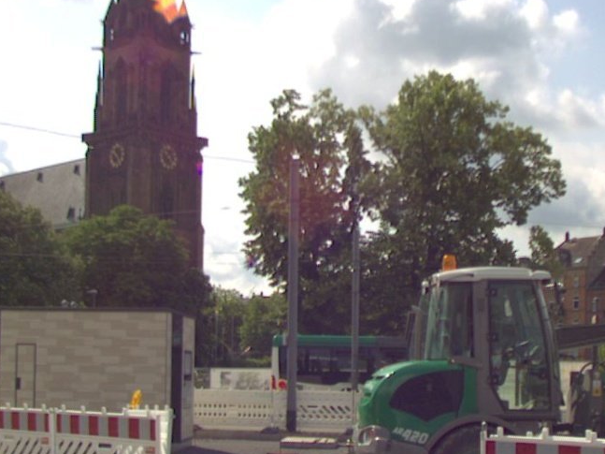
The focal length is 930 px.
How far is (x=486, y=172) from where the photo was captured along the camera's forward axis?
5901 cm

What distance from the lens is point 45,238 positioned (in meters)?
73.8

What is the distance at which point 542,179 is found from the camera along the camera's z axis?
193 feet

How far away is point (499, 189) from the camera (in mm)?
58149

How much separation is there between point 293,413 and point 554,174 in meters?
39.2

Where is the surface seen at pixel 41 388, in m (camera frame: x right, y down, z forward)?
(-5.54, 3.34, 19.54)

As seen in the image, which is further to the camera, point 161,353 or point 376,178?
point 376,178

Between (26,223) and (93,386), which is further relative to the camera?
(26,223)

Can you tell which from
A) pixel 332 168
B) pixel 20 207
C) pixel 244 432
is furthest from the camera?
pixel 20 207

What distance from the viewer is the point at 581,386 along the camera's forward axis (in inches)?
406

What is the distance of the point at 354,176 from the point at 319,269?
9639 mm

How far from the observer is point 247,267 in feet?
198

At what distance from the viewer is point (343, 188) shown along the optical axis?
213ft

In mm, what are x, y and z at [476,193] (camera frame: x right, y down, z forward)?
(10708, -1910, 58277)

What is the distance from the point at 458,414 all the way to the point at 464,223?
4919 cm

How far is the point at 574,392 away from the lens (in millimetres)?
10414

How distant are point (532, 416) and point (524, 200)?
163 feet

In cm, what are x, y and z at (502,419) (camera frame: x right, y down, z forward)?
(205, 191, 941)

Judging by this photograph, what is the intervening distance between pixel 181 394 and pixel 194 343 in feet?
5.22

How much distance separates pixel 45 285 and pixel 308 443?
2104 inches

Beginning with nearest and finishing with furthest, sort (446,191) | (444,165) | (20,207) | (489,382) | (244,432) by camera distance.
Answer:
(489,382)
(244,432)
(444,165)
(446,191)
(20,207)

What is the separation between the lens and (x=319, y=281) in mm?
57099

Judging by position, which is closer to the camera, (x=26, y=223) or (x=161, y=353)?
(x=161, y=353)
